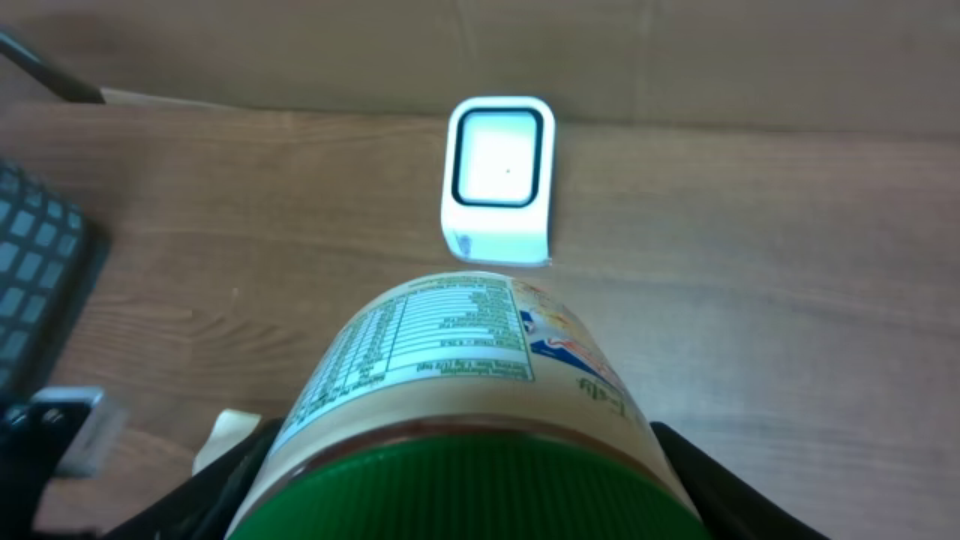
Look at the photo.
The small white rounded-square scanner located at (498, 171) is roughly 9 centimetres across.
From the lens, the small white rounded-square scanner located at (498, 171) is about 39 centimetres away.
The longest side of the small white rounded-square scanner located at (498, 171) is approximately 14 centimetres.
